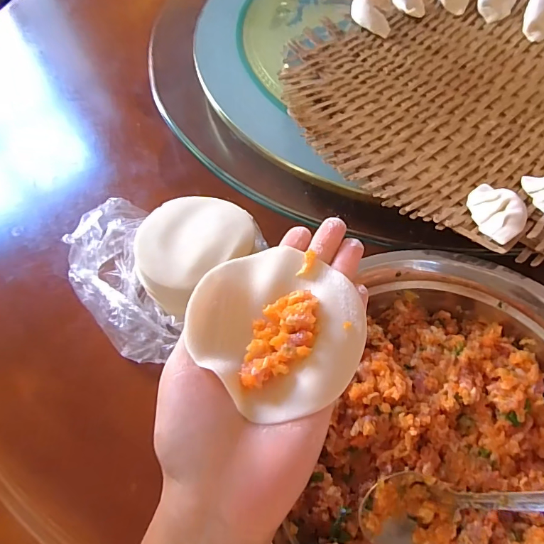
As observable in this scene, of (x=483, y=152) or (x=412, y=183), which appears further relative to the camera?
(x=483, y=152)

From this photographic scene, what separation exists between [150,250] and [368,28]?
1.192ft

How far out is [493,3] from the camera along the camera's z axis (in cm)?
45.6

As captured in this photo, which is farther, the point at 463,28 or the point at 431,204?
the point at 463,28

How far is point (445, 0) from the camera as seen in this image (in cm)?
47.4

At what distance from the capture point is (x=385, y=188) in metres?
0.31

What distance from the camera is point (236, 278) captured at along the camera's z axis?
20.6 centimetres

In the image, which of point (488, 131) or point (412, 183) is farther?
point (488, 131)

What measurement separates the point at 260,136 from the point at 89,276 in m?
0.21

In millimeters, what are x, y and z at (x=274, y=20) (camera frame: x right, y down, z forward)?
(6, -314, 521)

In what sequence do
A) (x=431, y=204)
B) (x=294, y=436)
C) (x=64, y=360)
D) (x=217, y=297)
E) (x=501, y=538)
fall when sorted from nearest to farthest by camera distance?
1. (x=294, y=436)
2. (x=217, y=297)
3. (x=501, y=538)
4. (x=431, y=204)
5. (x=64, y=360)

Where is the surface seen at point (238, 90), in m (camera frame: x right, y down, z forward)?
(-0.033, -0.196, 0.452)

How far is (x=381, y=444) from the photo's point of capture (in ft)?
0.83

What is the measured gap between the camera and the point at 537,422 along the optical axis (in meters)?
0.25

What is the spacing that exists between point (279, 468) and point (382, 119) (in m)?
0.33

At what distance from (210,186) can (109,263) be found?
130mm

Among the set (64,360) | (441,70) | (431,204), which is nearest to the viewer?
(431,204)

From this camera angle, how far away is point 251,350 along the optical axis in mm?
188

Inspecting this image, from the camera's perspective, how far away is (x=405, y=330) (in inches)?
11.69

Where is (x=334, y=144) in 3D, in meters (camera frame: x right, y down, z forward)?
(0.056, -0.109, 0.348)

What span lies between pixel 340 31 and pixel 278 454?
476mm

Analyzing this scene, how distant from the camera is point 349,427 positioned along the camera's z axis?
0.25 metres
